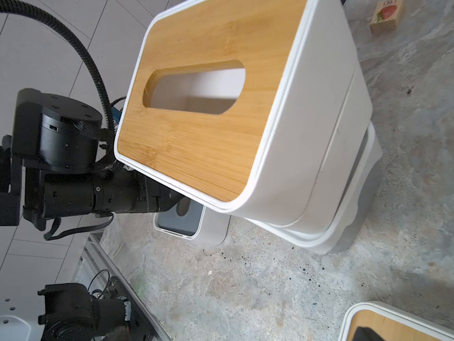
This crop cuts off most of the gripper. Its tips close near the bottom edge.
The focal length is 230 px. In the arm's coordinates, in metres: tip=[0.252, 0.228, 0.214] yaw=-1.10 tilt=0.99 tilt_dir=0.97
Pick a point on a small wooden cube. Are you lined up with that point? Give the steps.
Small wooden cube: at (390, 8)
Spot straight below the gripper: (354, 316)
Error right in the picture ~ 0.099 m
Error up in the picture ~ 0.334 m
Picture right, in the arm's axes = (cos(yaw), sin(yaw)) = (cos(-1.10), sin(-1.10)) = (0.454, -0.891)
Picture up, in the arm's axes = (-sin(yaw), cos(yaw)) = (0.891, 0.454)
Move = error right * picture right + error up * picture up = 0.099 * (0.454, -0.891) + 0.334 * (0.891, 0.454) = (0.343, 0.063) m
Goal = tip + move = (0.252, 0.228) + (0.343, 0.063) = (0.595, 0.291) m
Distance to move = sqrt(0.343**2 + 0.063**2) = 0.349 m
Lined up (within 0.02 m)? 0.349 >= 0.02, so no
